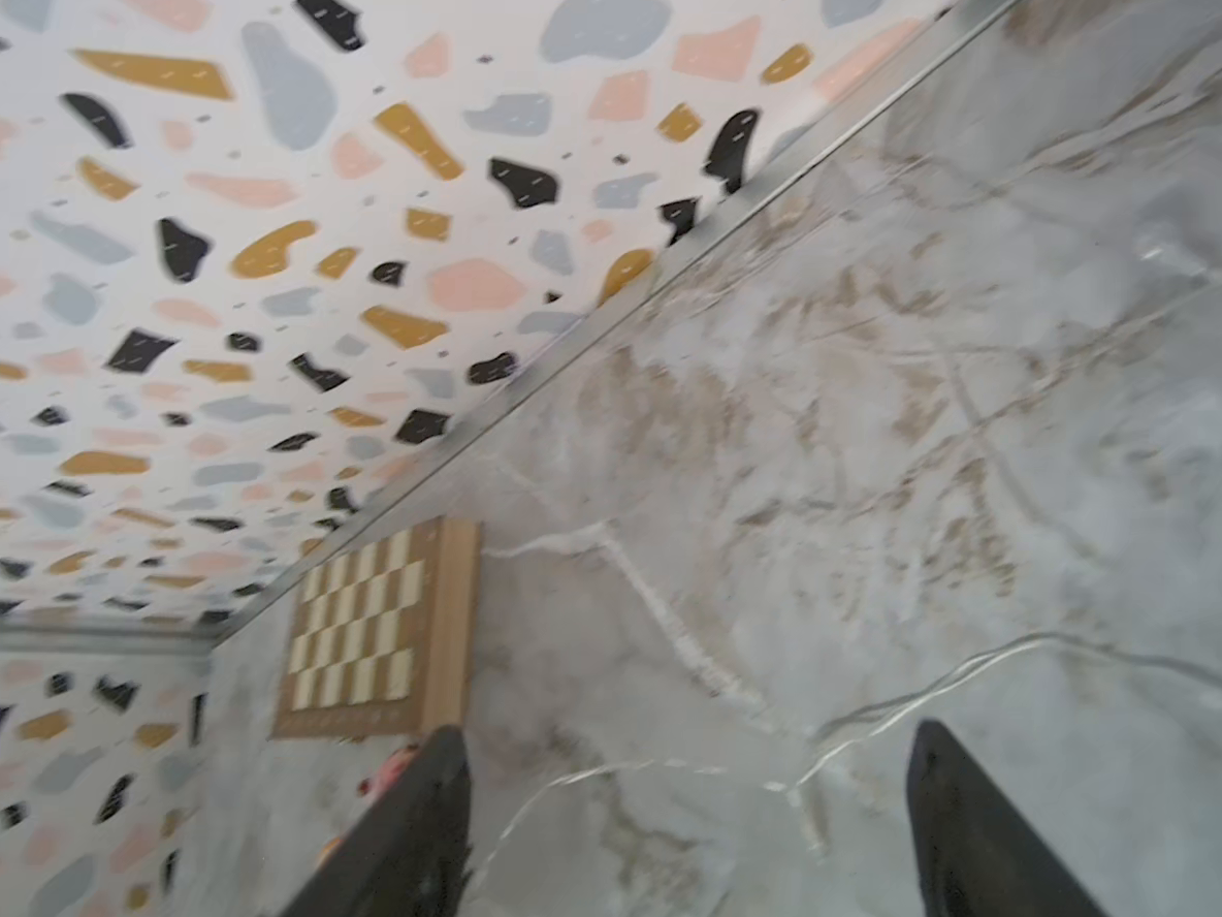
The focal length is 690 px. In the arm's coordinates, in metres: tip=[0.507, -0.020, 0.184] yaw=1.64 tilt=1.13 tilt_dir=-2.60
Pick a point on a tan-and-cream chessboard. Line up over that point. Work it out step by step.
Tan-and-cream chessboard: at (376, 667)
Going straight down, the gripper lands at: (1088, 756)
Error right in the image ≈ -0.410 m
Error up in the image ≈ 0.041 m
Image right, in the arm's axes = (cos(yaw), sin(yaw)) = (cos(1.64), sin(1.64)) = (-0.069, 0.998)
Image up, in the arm's axes = (-sin(yaw), cos(yaw)) = (-0.998, -0.069)
Move = error right × image right + error up × image up = -0.410 × (-0.069, 0.998) + 0.041 × (-0.998, -0.069) = (-0.013, -0.412) m
Target = tip + move = (0.507, -0.020) + (-0.013, -0.412) = (0.494, -0.432) m
Distance to move = √((-0.013)² + (-0.412)²) = 0.412 m
Lined up before the move (within 0.02 m)? 0.412 ≥ 0.02, so no
